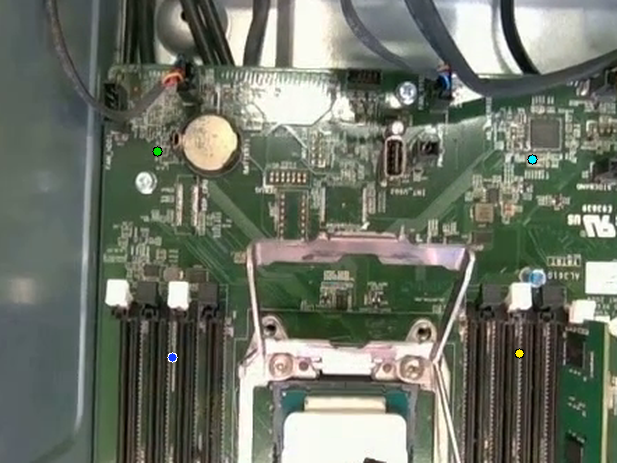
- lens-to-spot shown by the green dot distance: 20.7 cm
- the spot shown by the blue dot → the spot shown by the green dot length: 7.6 cm
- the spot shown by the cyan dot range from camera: 20.6 cm
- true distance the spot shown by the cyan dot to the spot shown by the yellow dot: 7.2 cm
